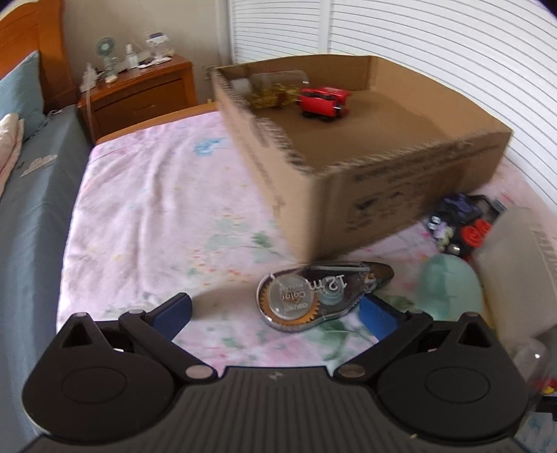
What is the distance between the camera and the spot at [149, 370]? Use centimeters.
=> 5.6 cm
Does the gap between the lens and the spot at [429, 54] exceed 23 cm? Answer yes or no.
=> yes
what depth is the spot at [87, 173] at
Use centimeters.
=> 24.9 cm
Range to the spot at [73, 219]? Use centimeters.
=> 20.2 cm
